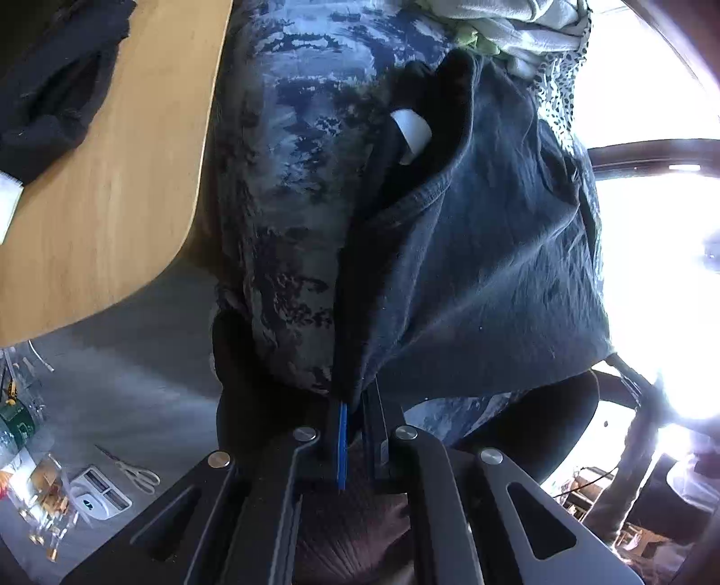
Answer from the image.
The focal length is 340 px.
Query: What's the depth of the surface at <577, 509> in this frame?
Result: Close to 1597 millimeters.
